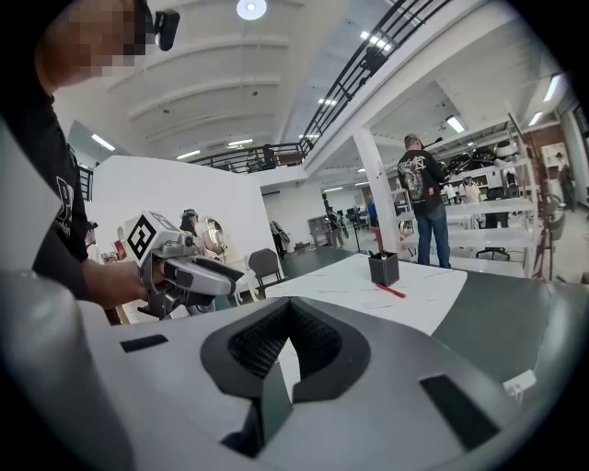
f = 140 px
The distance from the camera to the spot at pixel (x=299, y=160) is 4.57 m.
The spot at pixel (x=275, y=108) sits 4.88 m from the camera.
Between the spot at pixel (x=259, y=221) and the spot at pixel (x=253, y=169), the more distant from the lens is the spot at pixel (x=253, y=169).
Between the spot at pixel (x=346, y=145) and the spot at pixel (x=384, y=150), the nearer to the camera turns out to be the spot at pixel (x=346, y=145).
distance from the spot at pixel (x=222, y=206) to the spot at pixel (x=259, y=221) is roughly 0.73 m
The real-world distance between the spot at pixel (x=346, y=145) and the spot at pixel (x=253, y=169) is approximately 2.96 m.
